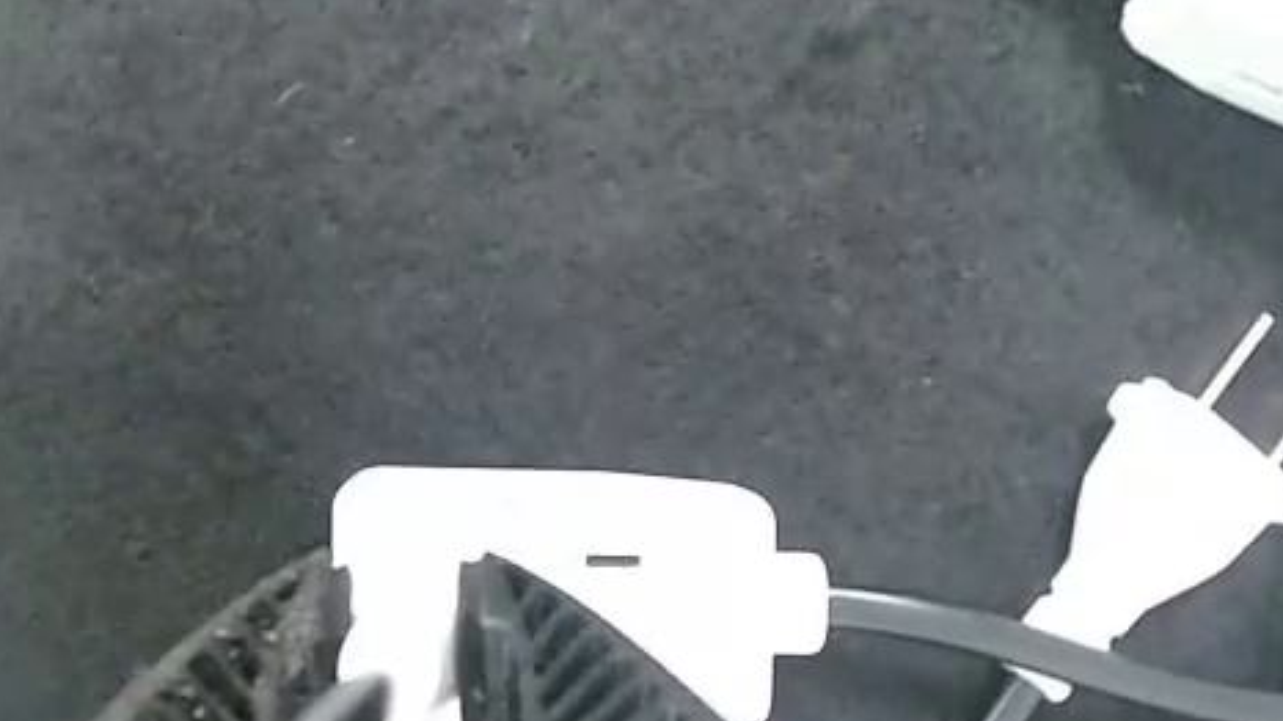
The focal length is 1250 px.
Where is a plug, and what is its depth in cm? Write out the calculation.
Position in the image: (1182, 493)
Edges: (1108, 406), (1220, 572)
Apparent size = sqrt((1220 - 1108)^2 + (572 - 406)^2) = 200 px
True size: about 2.3 cm
Distance = focal length * true size / apparent size = 1250 * 2.3 / 200 = 14.4 cm
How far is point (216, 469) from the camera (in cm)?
15.3
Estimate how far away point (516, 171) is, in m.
0.16
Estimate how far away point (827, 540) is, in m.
0.16
